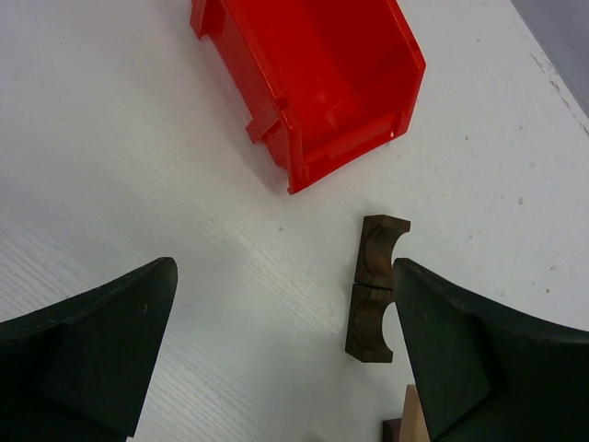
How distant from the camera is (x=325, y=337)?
30.5 centimetres

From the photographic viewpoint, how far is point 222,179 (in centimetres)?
27.9

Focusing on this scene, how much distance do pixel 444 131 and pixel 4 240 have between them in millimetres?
376

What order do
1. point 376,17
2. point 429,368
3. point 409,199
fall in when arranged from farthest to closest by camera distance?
point 409,199 > point 376,17 > point 429,368

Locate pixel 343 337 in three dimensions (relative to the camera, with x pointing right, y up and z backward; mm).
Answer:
(38, -99, -311)

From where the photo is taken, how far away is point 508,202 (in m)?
0.389

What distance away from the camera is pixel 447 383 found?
0.095 m

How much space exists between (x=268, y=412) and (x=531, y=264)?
325mm

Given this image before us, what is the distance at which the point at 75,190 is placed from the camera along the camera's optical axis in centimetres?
24.2

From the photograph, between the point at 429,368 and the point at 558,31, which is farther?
the point at 558,31

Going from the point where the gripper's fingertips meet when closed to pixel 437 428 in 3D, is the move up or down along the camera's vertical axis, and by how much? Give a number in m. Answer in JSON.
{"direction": "down", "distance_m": 0.035}

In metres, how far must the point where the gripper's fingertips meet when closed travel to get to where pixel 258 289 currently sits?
0.142

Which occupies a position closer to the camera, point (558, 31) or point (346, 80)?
point (346, 80)

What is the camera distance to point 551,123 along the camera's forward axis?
16.57 inches

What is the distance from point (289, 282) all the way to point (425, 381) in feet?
0.620

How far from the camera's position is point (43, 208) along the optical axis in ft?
0.771

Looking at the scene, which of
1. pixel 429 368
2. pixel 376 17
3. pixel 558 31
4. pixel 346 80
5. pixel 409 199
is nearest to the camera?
pixel 429 368

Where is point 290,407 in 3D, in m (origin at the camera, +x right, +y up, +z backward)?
(-0.008, -0.150, -0.291)

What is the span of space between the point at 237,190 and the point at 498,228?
28.2 cm

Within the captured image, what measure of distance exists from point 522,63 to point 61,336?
19.53 inches

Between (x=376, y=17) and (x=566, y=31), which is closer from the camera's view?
(x=376, y=17)

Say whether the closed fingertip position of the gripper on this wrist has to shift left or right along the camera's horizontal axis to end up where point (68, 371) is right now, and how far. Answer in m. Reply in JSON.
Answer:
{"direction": "left", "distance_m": 0.046}

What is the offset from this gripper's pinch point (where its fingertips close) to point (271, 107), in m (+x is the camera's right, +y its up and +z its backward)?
(-0.010, 0.097, -0.076)

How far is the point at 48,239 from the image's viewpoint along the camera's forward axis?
235 millimetres

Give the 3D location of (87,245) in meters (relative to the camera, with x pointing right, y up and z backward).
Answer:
(-0.145, -0.015, -0.243)

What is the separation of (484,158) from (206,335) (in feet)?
1.071

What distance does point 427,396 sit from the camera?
11.1cm
